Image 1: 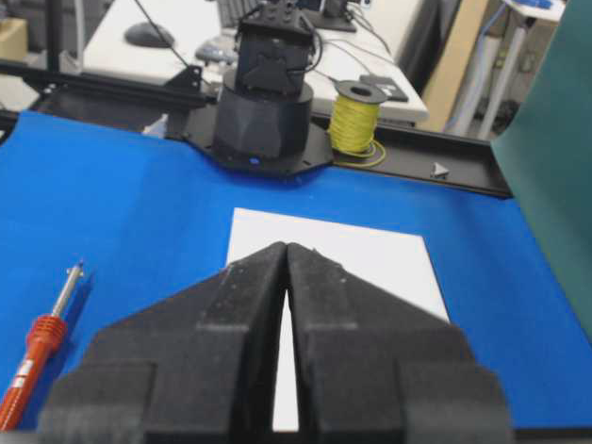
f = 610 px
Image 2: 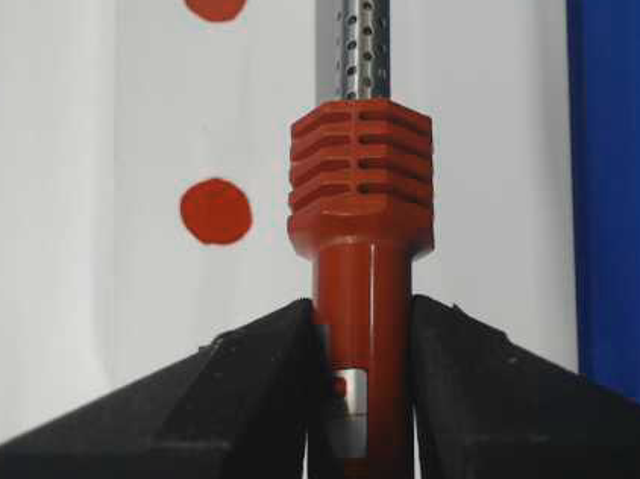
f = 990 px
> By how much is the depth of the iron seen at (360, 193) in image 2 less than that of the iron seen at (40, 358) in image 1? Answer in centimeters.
28.8 centimeters
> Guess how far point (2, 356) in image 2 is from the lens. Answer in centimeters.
27.2 centimeters
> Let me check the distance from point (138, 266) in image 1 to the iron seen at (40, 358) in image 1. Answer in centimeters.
15.3 centimeters
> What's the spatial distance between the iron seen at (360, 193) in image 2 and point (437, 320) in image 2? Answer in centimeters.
2.7 centimeters
